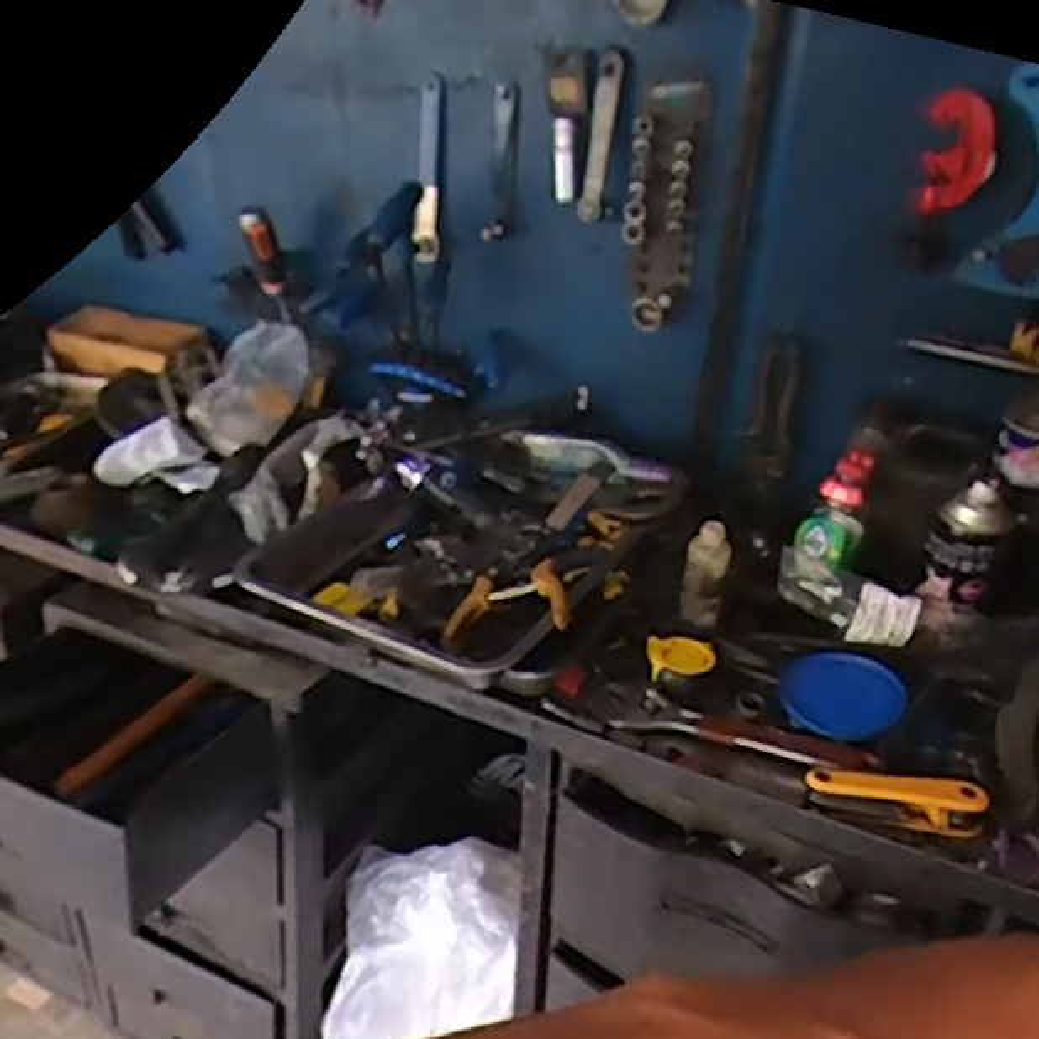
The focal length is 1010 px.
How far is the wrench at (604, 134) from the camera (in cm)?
101.7
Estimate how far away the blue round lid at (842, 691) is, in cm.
88.1
